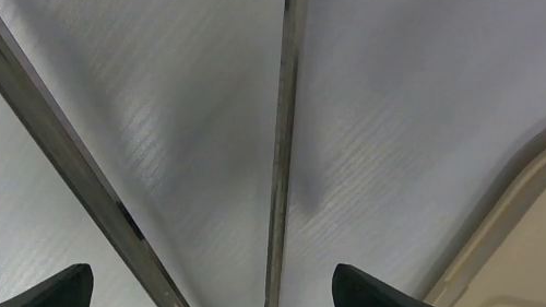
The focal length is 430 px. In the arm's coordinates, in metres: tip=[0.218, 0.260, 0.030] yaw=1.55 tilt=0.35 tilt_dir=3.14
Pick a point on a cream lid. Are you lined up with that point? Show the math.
Cream lid: at (515, 278)
Where the gripper would land: (211, 234)
Error right in the picture ≈ 0.124 m
Error up in the picture ≈ -0.017 m
Picture right, in the arm's axes = (cos(yaw), sin(yaw)) = (cos(1.55), sin(1.55)) = (0.021, 1.000)
Picture up, in the arm's axes = (-sin(yaw), cos(yaw)) = (-1.000, 0.021)
Move = error right · picture right + error up · picture up = 0.124 · (0.021, 1.000) + (-0.017) · (-1.000, 0.021) = (0.020, 0.124) m
Goal = tip + move = (0.218, 0.260) + (0.020, 0.124) = (0.238, 0.384) m
Length of the move = √(0.020² + 0.124²) = 0.126 m
Lined up (within 0.02 m)? 0.126 ≥ 0.02, so no
